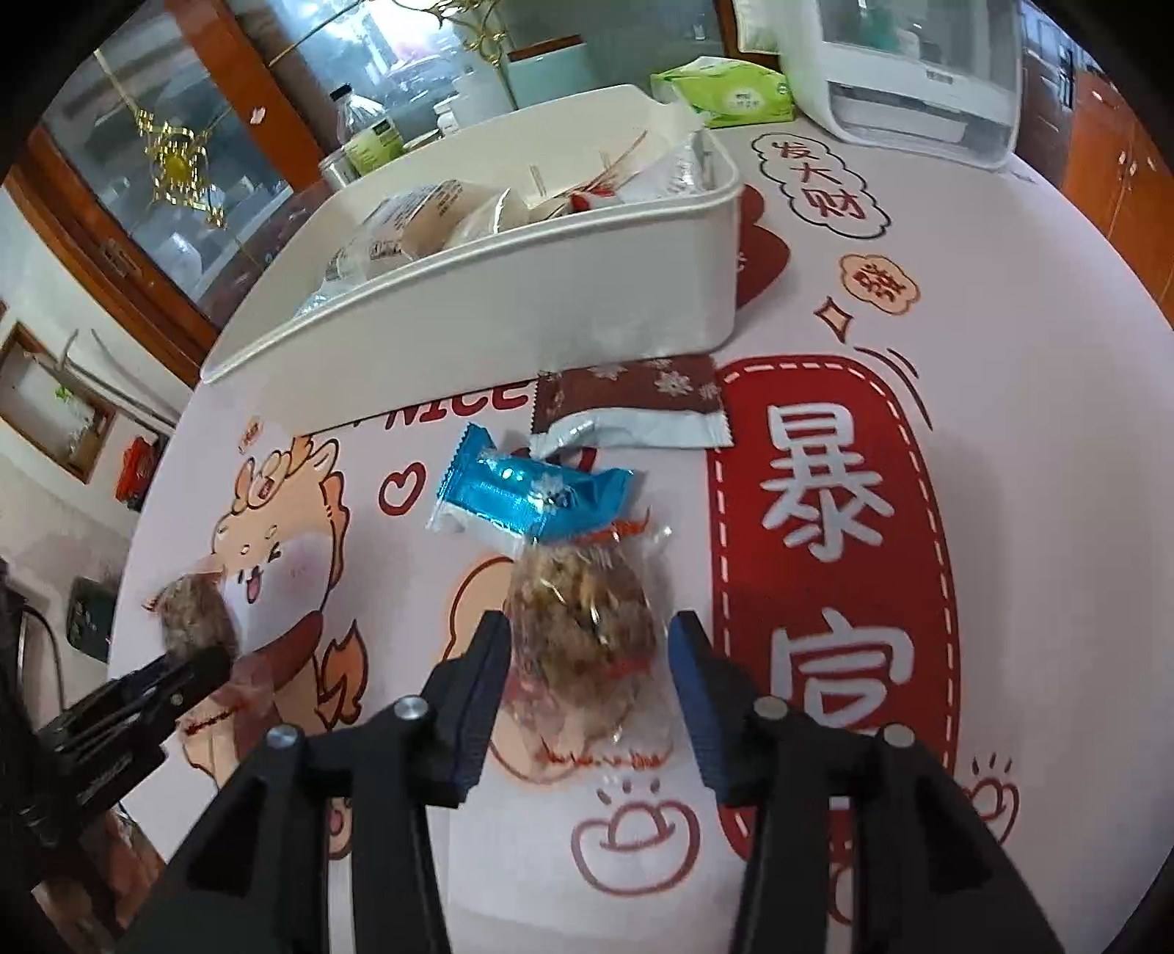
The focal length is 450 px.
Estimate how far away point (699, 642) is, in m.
0.104
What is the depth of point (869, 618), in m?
0.132
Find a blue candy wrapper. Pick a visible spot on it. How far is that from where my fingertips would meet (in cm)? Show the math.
Where the fingertips would meet: at (592, 628), depth ≈ 12.9 cm
Blue candy wrapper: at (515, 501), depth ≈ 17.1 cm
Forward = object depth - fingertip depth = 17.1 - 12.9 = 4.2 cm
Right of the fingertips ≈ -2.9 cm
Down from the fingertips ≈ -3.8 cm
Distance = sqrt(forward^2 + right^2 + down^2) = sqrt(4.2^2 + (-2.9)^2 + (-3.8)^2) = 6.4 cm
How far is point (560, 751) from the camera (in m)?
0.142
